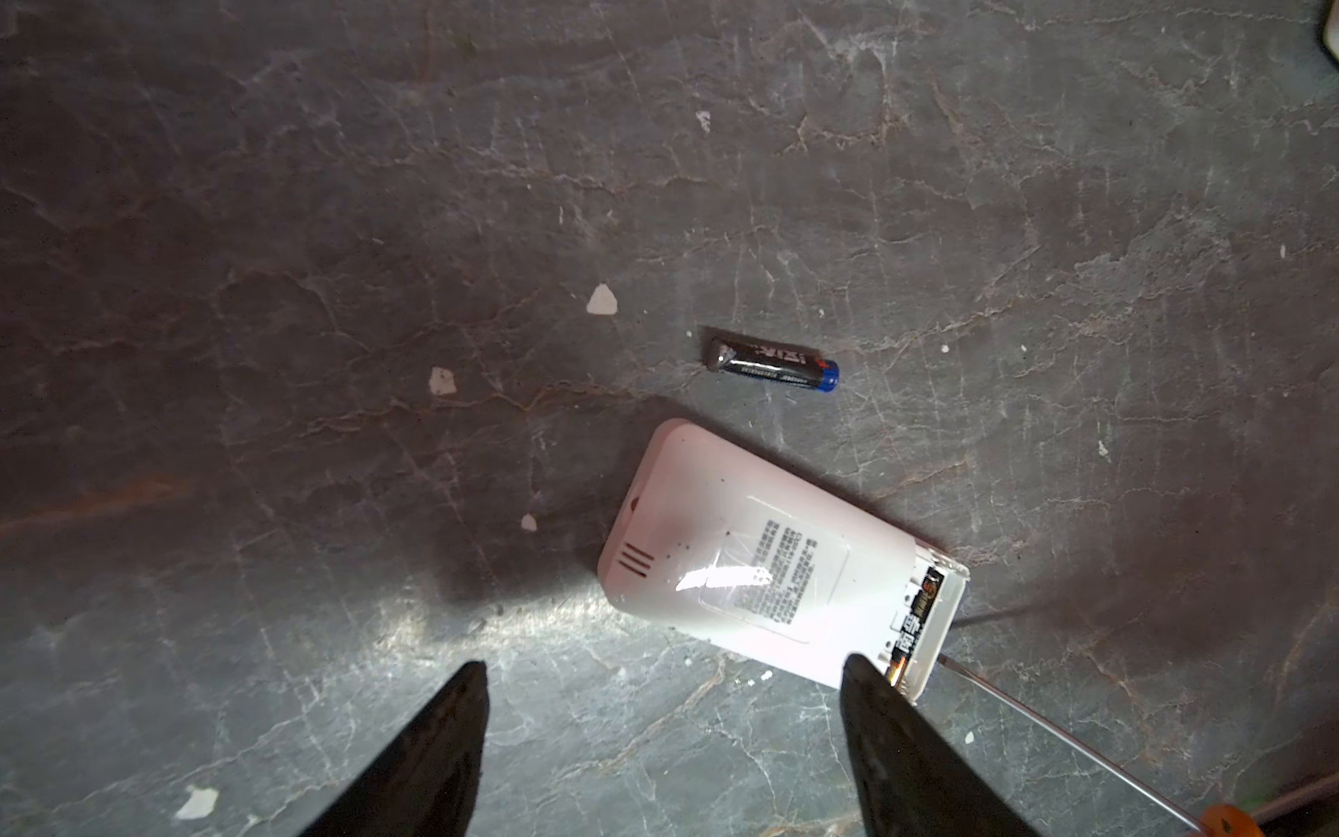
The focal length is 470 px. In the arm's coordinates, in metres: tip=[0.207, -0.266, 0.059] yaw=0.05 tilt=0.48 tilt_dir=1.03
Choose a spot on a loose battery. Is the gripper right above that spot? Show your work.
Loose battery: pixel (774, 365)
Spot straight below the gripper: (622, 606)
Offset right in the picture ≈ 0.048 m
Offset up in the picture ≈ 0.062 m
Picture right, in the arm's axes = (cos(yaw), sin(yaw)) = (cos(0.05), sin(0.05)) = (0.999, 0.050)
Picture up, in the arm's axes = (-sin(yaw), cos(yaw)) = (-0.050, 0.999)
Move = offset right · picture right + offset up · picture up = 0.048 · (0.999, 0.050) + 0.062 · (-0.050, 0.999) = (0.045, 0.064) m
New position = tip + move = (0.207, -0.266) + (0.045, 0.064) = (0.252, -0.202) m
Length of the move = √(0.045² + 0.064²) = 0.078 m
Lined up (within 0.02 m)? 0.078 ≥ 0.02, so no
